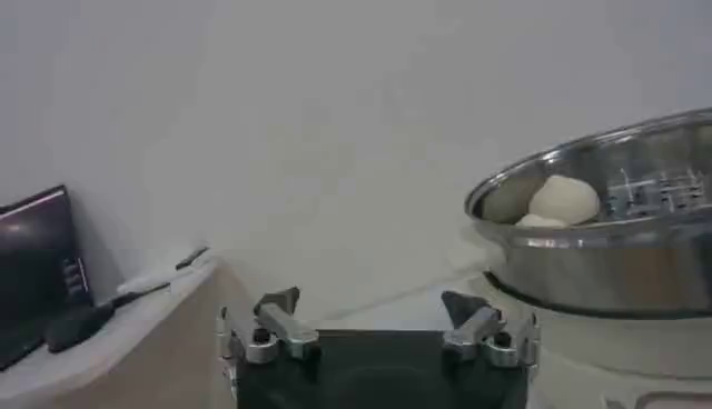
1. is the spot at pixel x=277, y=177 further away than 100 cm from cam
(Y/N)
N
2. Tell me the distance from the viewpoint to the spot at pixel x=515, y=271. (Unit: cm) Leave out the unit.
31.7
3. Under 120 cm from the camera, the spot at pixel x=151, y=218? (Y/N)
Y
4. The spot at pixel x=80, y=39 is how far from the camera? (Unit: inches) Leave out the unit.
26.7
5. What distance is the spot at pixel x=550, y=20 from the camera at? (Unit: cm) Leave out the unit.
58.9
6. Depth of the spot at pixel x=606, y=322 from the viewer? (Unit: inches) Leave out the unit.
10.4
